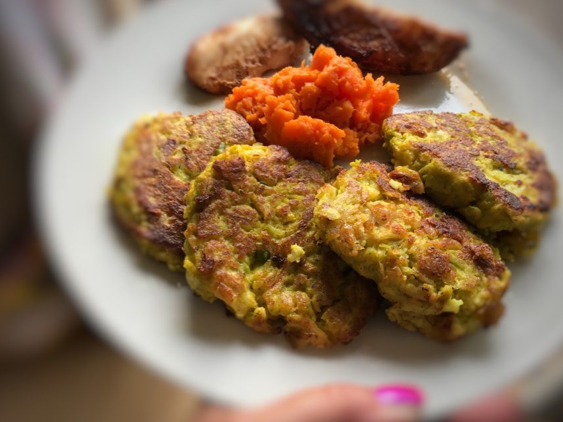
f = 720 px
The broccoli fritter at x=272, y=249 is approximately 7.0cm in width.
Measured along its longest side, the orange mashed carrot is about 6.0cm.
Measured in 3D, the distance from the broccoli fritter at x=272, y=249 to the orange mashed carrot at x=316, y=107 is 6.1cm.
